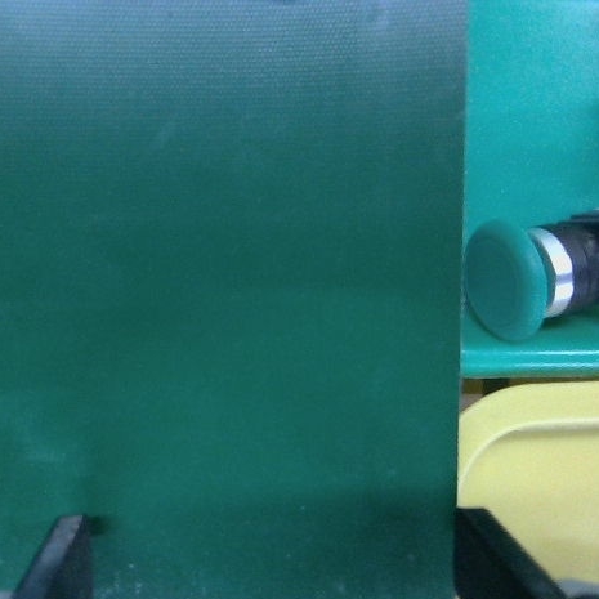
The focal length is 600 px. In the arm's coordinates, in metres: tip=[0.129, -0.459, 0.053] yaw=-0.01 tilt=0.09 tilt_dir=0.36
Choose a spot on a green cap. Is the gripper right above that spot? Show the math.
Green cap: pixel (506, 280)
Where the gripper would land: (268, 524)
Error right in the image ≈ 0.078 m
Error up in the image ≈ 0.063 m
Image right, in the arm's axes = (cos(yaw), sin(yaw)) = (cos(-0.01), sin(-0.01)) = (1.000, -0.010)
Image up, in the arm's axes = (-sin(yaw), cos(yaw)) = (0.010, 1.000)
Move = error right × image right + error up × image up = 0.078 × (1.000, -0.010) + 0.063 × (0.010, 1.000) = (0.079, 0.062) m
Target = tip + move = (0.129, -0.459) + (0.079, 0.062) = (0.208, -0.397) m
Distance to move = √(0.079² + 0.062²) = 0.100 m
Lined up (within 0.02 m)? 0.100 ≥ 0.02, so no
